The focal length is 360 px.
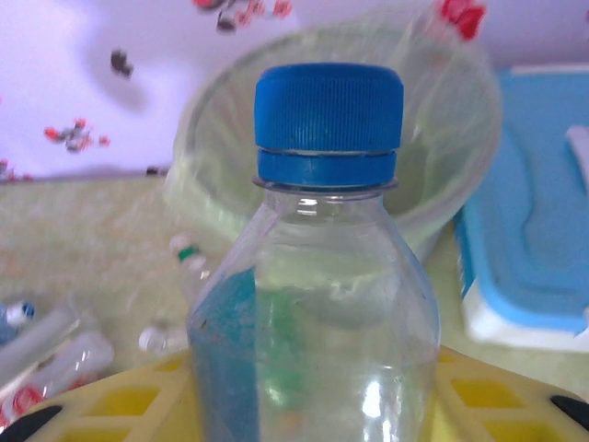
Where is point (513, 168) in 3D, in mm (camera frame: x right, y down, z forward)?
(225, -55, 370)

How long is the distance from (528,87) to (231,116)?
1.188ft

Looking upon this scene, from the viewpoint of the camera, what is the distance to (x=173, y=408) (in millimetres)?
64

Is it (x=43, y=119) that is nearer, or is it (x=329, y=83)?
(x=329, y=83)

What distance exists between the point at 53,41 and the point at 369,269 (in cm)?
60.9

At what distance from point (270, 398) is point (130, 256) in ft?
1.968

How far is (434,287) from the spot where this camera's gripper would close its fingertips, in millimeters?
451

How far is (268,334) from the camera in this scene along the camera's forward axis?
2.72 inches

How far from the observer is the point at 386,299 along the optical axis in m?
0.074

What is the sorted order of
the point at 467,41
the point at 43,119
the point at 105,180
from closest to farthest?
the point at 467,41
the point at 43,119
the point at 105,180

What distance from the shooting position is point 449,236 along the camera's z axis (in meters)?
0.535

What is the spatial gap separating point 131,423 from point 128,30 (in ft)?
1.795

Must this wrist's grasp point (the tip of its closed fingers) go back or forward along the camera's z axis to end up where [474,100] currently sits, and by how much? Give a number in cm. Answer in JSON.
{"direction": "forward", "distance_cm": 19.7}

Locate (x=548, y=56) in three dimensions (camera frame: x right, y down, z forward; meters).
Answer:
(0.337, -0.222, 0.477)

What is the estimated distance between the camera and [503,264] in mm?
317

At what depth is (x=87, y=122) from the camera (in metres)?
0.615

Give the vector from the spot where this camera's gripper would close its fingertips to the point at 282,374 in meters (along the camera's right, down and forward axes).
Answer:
(-0.004, -0.008, -0.026)

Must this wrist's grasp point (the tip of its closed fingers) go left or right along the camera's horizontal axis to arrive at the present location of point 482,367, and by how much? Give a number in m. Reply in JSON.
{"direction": "right", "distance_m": 0.037}

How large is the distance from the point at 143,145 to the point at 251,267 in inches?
25.89

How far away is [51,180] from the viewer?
29.00 inches

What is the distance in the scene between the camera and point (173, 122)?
60.5cm

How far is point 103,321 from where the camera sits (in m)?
0.542

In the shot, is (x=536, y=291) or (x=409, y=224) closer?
(x=409, y=224)

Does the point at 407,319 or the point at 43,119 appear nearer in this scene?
the point at 407,319

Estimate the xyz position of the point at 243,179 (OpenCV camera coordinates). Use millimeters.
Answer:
(-53, -42, 358)

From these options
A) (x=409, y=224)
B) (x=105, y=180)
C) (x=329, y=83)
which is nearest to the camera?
(x=329, y=83)

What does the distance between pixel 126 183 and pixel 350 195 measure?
0.710 meters
